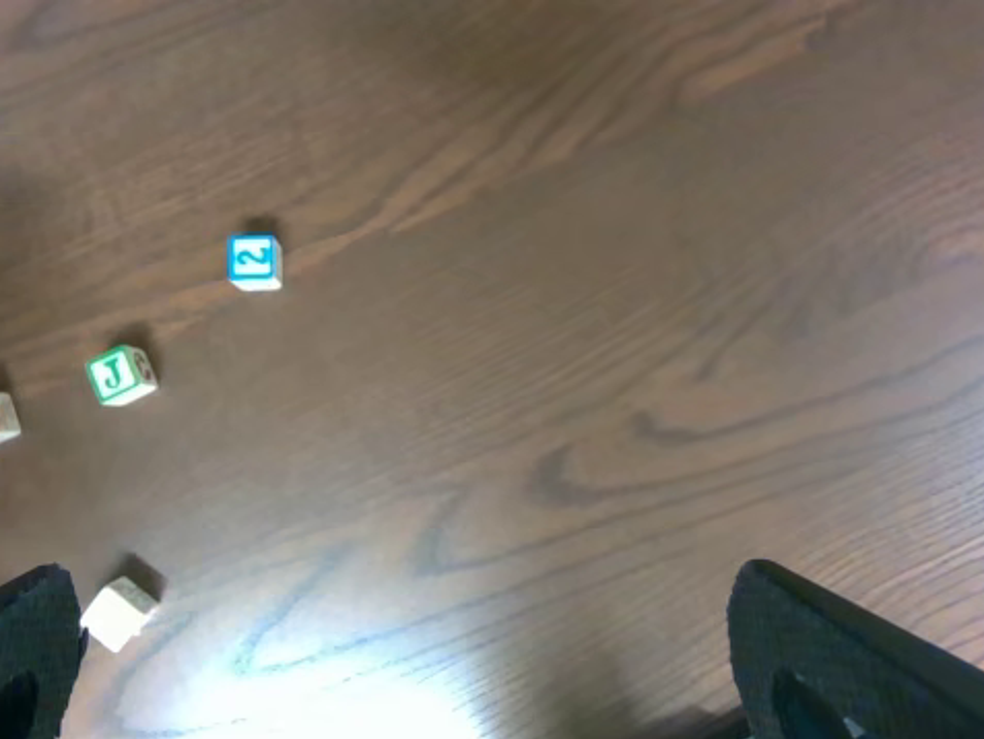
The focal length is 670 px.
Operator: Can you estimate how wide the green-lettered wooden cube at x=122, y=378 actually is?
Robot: 38 millimeters
